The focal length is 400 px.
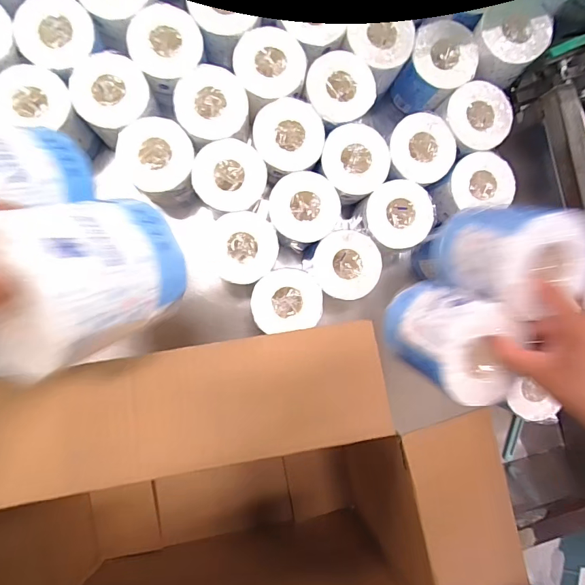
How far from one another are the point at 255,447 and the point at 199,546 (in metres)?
0.411

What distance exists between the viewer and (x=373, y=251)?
1.877ft

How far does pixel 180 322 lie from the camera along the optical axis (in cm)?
64.8

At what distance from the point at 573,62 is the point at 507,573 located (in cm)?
69.1

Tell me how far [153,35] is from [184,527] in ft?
2.356

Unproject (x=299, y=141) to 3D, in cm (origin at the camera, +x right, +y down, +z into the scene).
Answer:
(1.0, -21.1, 56.1)

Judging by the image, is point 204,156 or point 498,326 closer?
point 498,326

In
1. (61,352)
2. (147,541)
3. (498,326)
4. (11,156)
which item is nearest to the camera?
(61,352)

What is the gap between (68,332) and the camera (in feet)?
0.748

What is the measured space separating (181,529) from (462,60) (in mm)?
828

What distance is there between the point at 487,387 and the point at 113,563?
0.591 meters

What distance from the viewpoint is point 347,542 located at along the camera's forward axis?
0.610m

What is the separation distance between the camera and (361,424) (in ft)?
1.139

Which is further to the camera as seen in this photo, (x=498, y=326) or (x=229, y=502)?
(x=229, y=502)

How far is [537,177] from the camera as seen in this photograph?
2.306 ft

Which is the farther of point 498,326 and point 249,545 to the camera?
point 249,545

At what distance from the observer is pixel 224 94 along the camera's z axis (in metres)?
0.547

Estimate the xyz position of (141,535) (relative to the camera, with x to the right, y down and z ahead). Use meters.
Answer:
(-0.233, 0.374, 0.618)

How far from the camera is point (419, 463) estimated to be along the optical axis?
357 millimetres

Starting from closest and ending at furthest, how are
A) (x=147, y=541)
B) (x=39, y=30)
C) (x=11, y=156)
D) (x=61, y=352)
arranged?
(x=61, y=352) → (x=11, y=156) → (x=39, y=30) → (x=147, y=541)

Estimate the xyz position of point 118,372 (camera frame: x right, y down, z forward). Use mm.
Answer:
(-151, 69, 348)

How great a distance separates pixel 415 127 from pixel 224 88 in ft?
0.908

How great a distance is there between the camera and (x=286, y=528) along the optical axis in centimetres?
63.3
